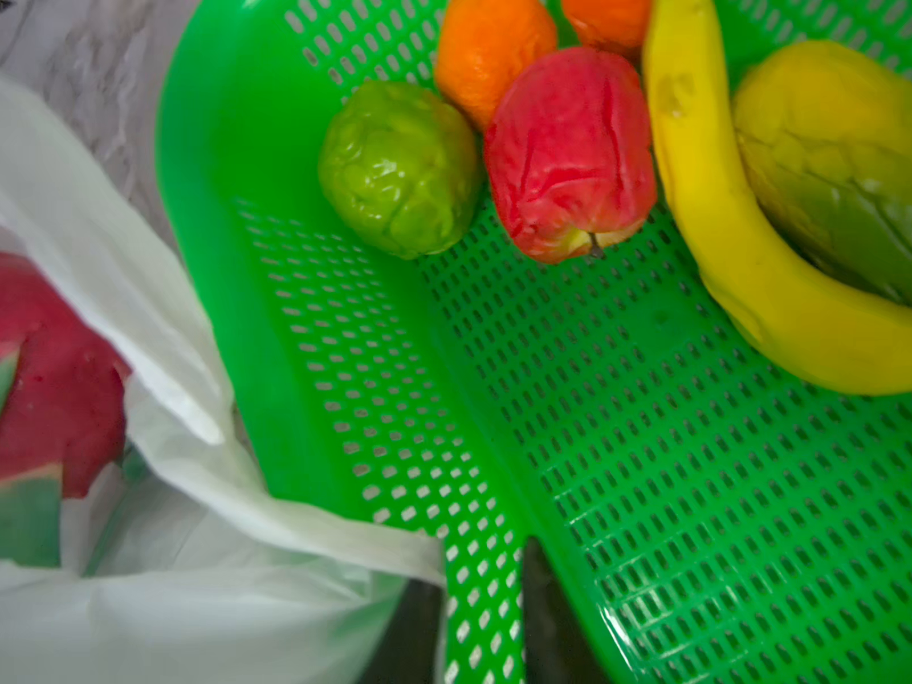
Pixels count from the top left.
<question>If the picture were rotated 90 degrees clockwise, would the green-yellow oblong fruit @ [880, 183] appear above or below the large orange @ [497, 34]?</question>
<answer>below</answer>
<question>If you stood facing the lens, would the green-yellow oblong fruit @ [880, 183] be on your right compared to the large orange @ [497, 34]?</question>
<answer>no</answer>
<question>If fog creeps into the image from the bottom edge, which of the green-yellow oblong fruit @ [880, 183] or the large orange @ [497, 34] is swallowed first?</question>
<answer>the green-yellow oblong fruit</answer>
